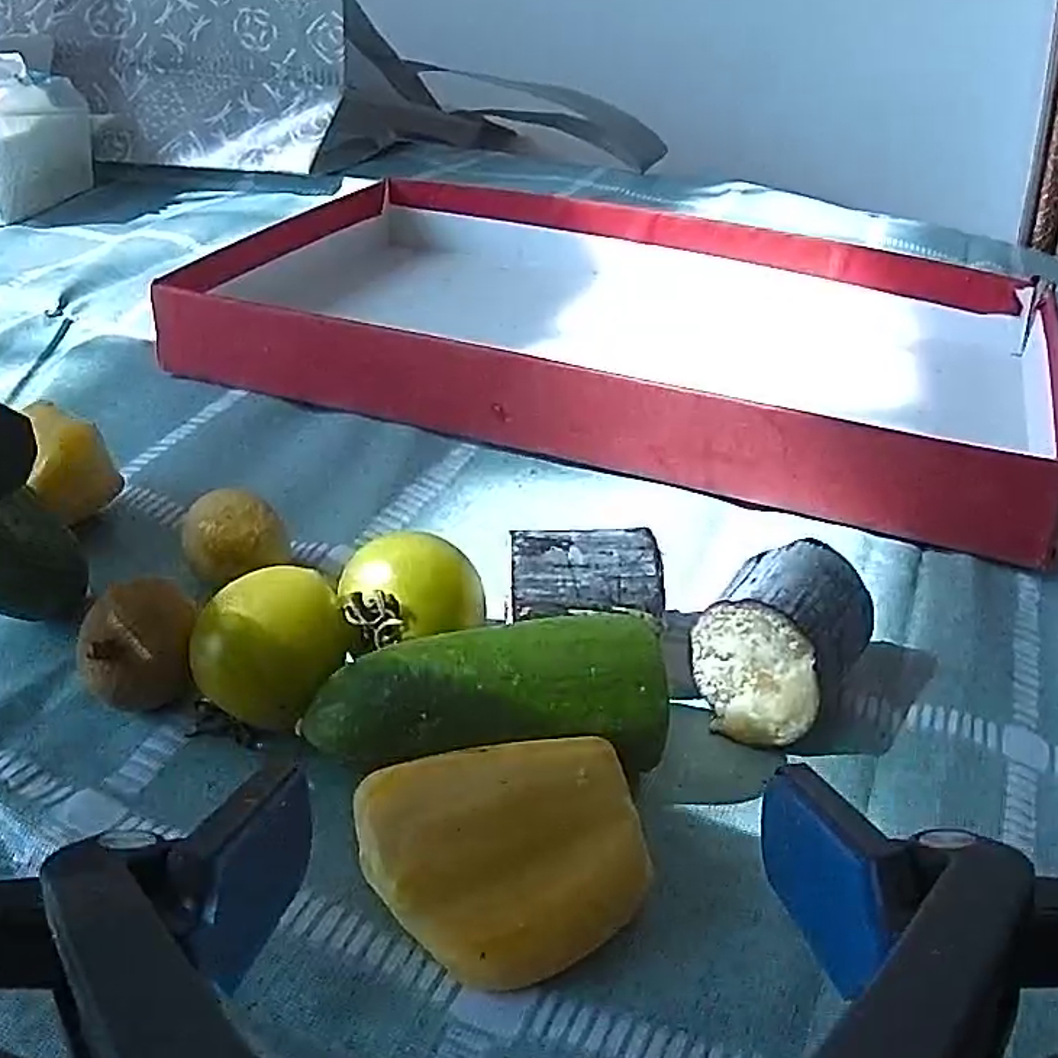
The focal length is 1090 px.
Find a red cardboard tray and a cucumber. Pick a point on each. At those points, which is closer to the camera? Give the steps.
Red cardboard tray: at (896, 394), depth ≈ 39.4 cm
Cucumber: at (574, 676), depth ≈ 20.7 cm
Comparison: 20.7 < 39.4
Closer to the camera: cucumber
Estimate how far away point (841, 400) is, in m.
0.385
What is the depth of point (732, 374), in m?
0.399
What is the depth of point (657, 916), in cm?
19.2
